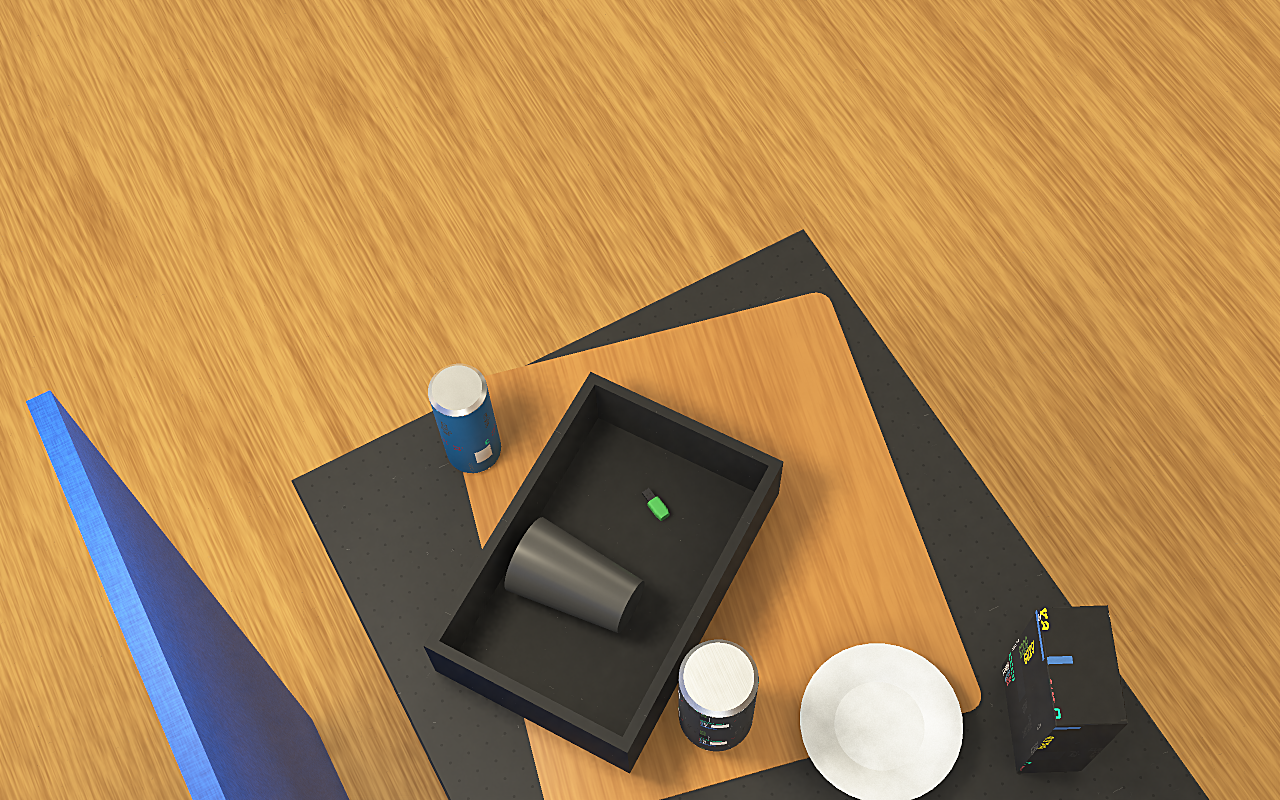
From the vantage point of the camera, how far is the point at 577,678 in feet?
4.645

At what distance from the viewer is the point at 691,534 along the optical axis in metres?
1.475

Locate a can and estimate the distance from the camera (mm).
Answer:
[717,694], 1285 mm

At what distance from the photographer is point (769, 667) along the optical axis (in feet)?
4.657

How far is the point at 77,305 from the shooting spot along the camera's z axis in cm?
239.6

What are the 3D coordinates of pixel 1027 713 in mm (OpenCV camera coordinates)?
(326, 264, 1325)

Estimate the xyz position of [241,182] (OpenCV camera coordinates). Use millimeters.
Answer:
(-631, -344, 2490)

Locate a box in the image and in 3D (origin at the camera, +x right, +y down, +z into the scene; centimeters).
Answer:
[1063,689], at (33.5, 22.9, 124.3)

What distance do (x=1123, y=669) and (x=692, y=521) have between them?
0.902 m

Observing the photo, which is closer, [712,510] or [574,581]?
[574,581]

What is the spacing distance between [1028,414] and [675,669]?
1.081 meters

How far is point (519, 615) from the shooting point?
144.3 cm

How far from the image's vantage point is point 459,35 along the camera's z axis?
261.1 centimetres

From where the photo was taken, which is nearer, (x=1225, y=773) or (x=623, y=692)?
(x=623, y=692)

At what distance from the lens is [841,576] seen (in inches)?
57.34

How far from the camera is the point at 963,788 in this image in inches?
53.93

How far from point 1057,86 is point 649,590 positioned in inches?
56.89

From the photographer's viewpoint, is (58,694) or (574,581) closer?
(574,581)

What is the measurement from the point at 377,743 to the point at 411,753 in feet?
0.158
